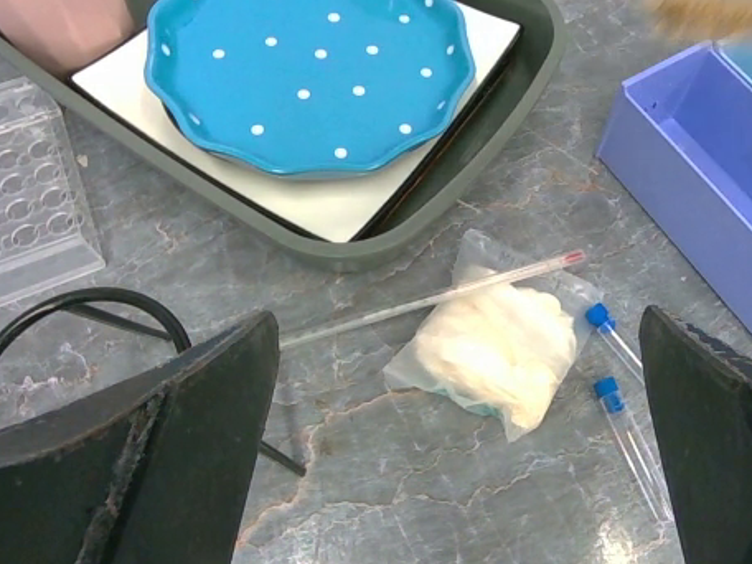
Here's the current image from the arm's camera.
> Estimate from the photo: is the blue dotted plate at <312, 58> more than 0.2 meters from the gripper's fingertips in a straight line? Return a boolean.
True
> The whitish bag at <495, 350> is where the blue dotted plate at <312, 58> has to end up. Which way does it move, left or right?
Right.
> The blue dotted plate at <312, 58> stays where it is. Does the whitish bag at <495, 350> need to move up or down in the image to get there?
Up.
